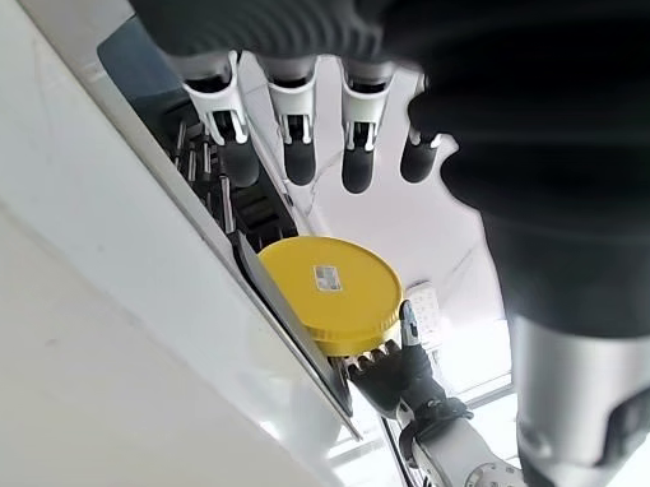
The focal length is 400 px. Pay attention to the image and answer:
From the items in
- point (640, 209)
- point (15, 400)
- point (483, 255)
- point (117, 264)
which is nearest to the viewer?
point (640, 209)

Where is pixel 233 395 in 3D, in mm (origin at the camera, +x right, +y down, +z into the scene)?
(-40, 68, 179)

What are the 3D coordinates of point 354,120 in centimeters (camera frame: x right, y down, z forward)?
(1.2, -4.8, 15.7)

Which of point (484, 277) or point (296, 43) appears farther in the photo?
point (484, 277)

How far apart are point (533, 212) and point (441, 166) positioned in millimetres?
18

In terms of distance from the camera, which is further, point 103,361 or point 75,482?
point 75,482

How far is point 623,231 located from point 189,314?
0.15 metres

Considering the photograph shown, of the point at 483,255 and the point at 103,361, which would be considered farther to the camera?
the point at 483,255

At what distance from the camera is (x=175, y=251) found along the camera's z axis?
0.554 ft

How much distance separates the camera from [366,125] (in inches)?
6.22

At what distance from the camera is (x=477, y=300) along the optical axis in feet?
3.55

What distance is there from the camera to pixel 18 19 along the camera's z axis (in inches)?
4.80

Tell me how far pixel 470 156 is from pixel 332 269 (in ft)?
1.33

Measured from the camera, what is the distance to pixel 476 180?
0.208 ft

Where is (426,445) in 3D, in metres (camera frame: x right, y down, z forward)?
(0.086, 0.173, 0.327)

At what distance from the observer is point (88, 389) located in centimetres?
16.9

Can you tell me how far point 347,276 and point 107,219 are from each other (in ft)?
1.13

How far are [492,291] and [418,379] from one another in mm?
797

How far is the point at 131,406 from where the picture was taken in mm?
178

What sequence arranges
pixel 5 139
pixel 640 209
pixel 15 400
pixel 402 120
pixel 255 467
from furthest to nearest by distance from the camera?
pixel 402 120
pixel 255 467
pixel 15 400
pixel 5 139
pixel 640 209

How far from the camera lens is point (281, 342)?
26.0cm

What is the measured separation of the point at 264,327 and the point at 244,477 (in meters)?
0.09

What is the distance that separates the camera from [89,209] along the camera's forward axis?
128 millimetres
